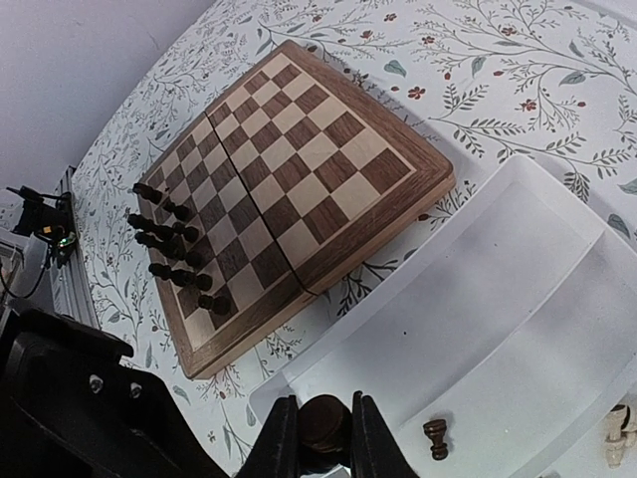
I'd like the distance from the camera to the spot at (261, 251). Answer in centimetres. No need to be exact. 28 centimeters
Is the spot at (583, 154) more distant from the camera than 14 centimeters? yes
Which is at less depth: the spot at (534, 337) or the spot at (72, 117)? the spot at (534, 337)
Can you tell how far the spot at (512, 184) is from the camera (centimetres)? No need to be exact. 23 centimeters
